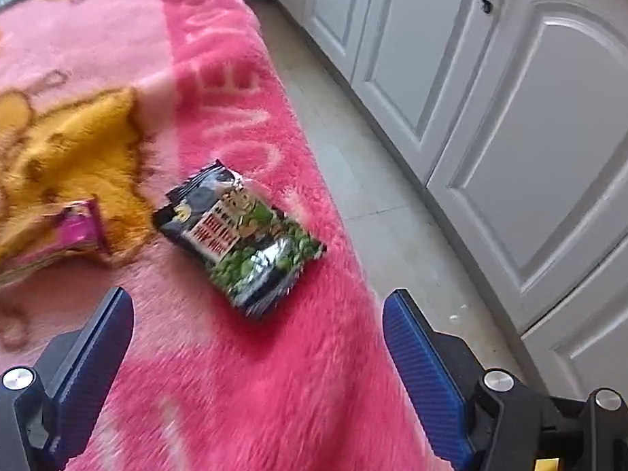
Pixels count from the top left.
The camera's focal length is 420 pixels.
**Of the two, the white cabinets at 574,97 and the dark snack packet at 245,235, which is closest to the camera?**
The dark snack packet

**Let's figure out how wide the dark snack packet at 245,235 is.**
Approximately 4.7cm

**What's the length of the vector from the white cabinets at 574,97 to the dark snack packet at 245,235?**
Approximately 56.5cm

